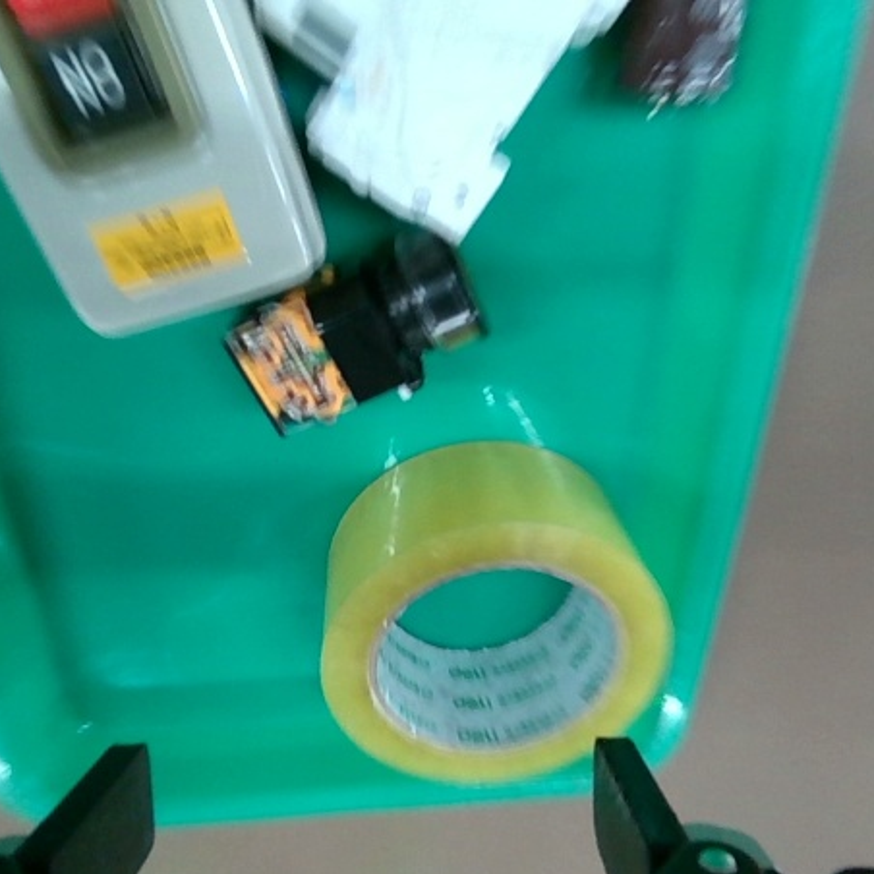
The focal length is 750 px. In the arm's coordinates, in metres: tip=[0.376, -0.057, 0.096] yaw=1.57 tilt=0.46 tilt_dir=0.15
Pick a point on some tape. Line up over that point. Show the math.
Tape: pixel (441, 706)
Where the gripper would land: (371, 578)
Gap right in the picture ≈ 0.021 m
Gap up in the picture ≈ -0.072 m
Picture right, in the arm's axes = (cos(yaw), sin(yaw)) = (cos(1.57), sin(1.57)) = (0.001, 1.000)
Picture up, in the arm's axes = (-sin(yaw), cos(yaw)) = (-1.000, 0.001)
Move = gap right * picture right + gap up * picture up = 0.021 * (0.001, 1.000) + (-0.072) * (-1.000, 0.001) = (0.072, 0.021) m
New position = tip + move = (0.376, -0.057) + (0.072, 0.021) = (0.448, -0.036) m
Length of the move = sqrt(0.072^2 + 0.021^2) = 0.075 m
Lined up already (within 0.02 m)? 0.075 >= 0.02, so no
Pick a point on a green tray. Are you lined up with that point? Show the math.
Green tray: pixel (101, 536)
Where the gripper would land: (371, 578)
Gap right in the picture ≈ -0.092 m
Gap up in the picture ≈ -0.011 m (measured parallel to the ground, though from here the point appears above the landing spot)
Picture right, in the arm's axes = (cos(yaw), sin(yaw)) = (cos(1.57), sin(1.57)) = (0.001, 1.000)
Picture up, in the arm's axes = (-sin(yaw), cos(yaw)) = (-1.000, 0.001)
Move = gap right * picture right + gap up * picture up = -0.092 * (0.001, 1.000) + (-0.011) * (-1.000, 0.001) = (0.011, -0.092) m
New position = tip + move = (0.376, -0.057) + (0.011, -0.092) = (0.387, -0.149) m
Length of the move = sqrt(0.011^2 + (-0.092)^2) = 0.093 m
Lined up (within 0.02 m)? 0.093 >= 0.02, so no
